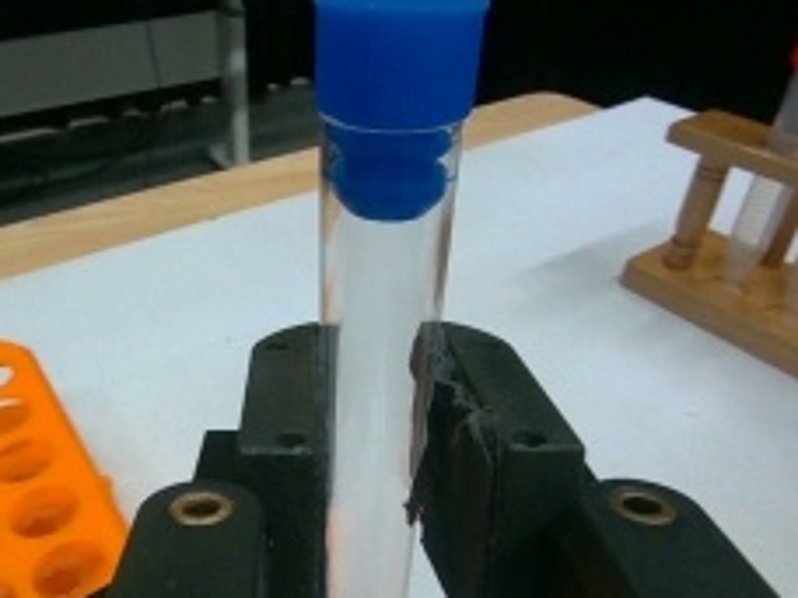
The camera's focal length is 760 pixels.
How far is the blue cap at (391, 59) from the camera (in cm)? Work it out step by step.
Physical size ~ 1.3 cm
Edge pixels: (316, 59), (477, 59)
Apparent size = 477 - 316 = 161 px
Distance from the camera = focal length * physical size / apparent size = 760 * 1.3 / 161 = 6.1 cm
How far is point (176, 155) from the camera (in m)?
2.036
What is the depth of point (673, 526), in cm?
7.0
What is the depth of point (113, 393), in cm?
31.7
